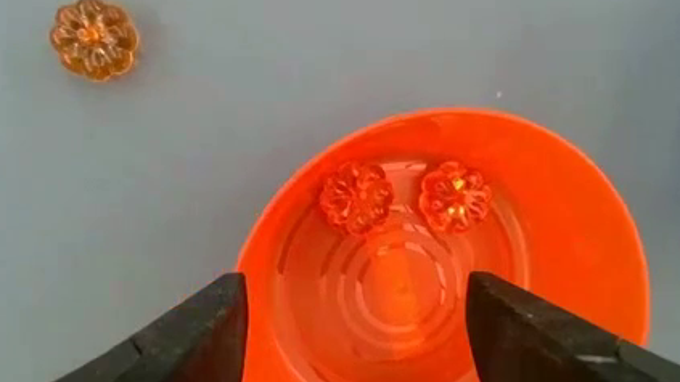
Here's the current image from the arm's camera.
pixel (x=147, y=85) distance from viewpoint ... 6.3 inches
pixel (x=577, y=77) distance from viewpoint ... 7.2 inches
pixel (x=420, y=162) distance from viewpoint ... 6.8 inches
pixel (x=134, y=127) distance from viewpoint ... 6.3 inches
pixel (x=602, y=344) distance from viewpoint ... 2.8 inches
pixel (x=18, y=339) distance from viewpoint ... 6.3 inches
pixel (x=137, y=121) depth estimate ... 6.3 inches
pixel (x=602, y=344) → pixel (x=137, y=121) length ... 5.5 inches
